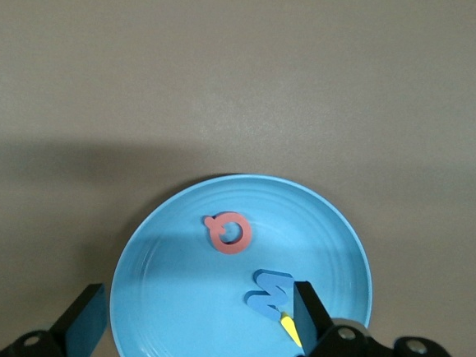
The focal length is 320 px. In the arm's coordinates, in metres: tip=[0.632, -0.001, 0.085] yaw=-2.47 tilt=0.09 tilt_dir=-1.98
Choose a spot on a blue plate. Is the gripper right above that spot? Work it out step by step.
Blue plate: at (180, 312)
Spot straight below the gripper: (198, 240)
Offset right in the image ≈ -0.015 m
Offset up in the image ≈ -0.058 m
Image right, in the arm's axes = (cos(yaw), sin(yaw)) = (cos(-2.47), sin(-2.47)) = (-0.783, -0.622)
Image up, in the arm's axes = (-sin(yaw), cos(yaw)) = (0.622, -0.783)
Move = offset right × image right + offset up × image up = -0.015 × (-0.783, -0.622) + (-0.058) × (0.622, -0.783) = (-0.024, 0.055) m
New position = tip + move = (0.632, -0.001) + (-0.024, 0.055) = (0.608, 0.054) m
Distance to move = √((-0.024)² + 0.055²) = 0.060 m
Lined up (within 0.02 m)? 0.060 ≥ 0.02, so no
